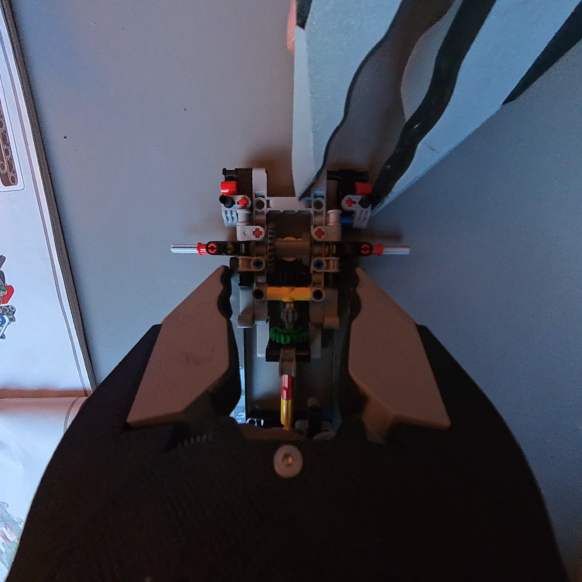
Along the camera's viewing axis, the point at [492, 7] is 3 inches out.
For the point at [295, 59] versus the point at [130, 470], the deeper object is the point at [295, 59].
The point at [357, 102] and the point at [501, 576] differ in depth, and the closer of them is the point at [501, 576].
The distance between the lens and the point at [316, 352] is 6 inches.
